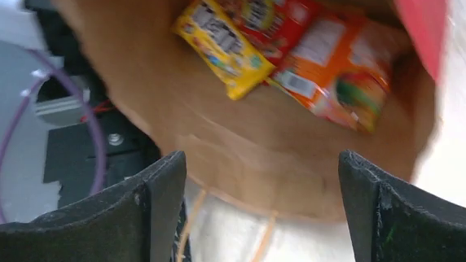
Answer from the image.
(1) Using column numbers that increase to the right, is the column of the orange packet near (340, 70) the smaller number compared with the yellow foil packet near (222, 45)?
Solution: No.
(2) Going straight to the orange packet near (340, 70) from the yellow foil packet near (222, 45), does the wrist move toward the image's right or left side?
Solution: Right.
